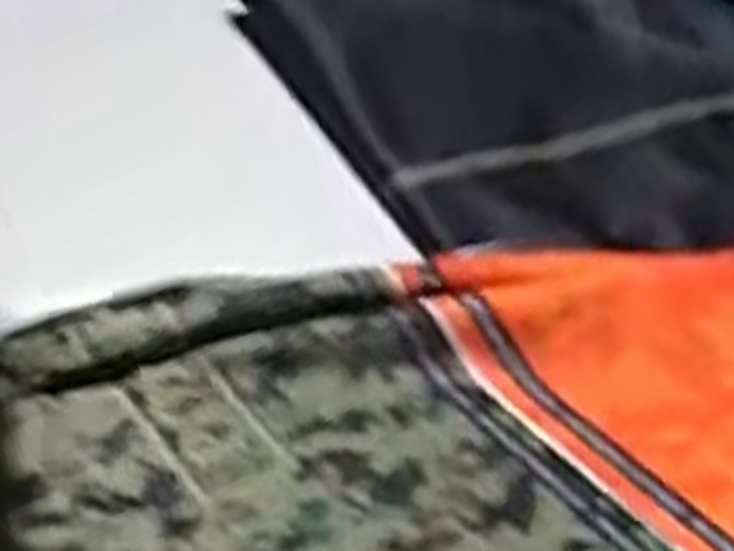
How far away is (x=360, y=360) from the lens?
0.467 meters

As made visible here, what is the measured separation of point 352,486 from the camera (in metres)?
0.428

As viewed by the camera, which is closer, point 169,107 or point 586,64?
point 586,64

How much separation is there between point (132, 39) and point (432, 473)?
1.156 ft

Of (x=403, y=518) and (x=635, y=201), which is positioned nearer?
(x=403, y=518)

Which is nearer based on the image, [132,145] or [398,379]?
[398,379]

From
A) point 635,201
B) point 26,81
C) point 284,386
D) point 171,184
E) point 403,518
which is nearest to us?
point 403,518

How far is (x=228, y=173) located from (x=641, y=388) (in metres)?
0.373

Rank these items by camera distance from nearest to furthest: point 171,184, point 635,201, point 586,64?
1. point 635,201
2. point 586,64
3. point 171,184

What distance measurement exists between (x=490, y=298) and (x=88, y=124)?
351 millimetres

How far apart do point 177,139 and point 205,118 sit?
0.022m

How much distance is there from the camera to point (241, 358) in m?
0.464

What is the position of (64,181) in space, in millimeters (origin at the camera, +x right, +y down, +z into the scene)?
(-171, -53, 787)

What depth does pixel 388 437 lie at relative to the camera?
0.446 metres

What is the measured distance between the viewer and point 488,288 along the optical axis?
0.477 metres

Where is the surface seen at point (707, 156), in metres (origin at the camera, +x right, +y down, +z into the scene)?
(0.130, -0.046, 0.575)

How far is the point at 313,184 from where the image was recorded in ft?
2.581

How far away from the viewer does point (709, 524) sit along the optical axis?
0.431 meters

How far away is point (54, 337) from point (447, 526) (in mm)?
146

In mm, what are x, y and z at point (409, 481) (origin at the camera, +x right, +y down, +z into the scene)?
(12, 62, 431)

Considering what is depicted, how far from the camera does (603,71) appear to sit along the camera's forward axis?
0.603m

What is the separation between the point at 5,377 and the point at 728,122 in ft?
1.018

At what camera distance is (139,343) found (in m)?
0.464
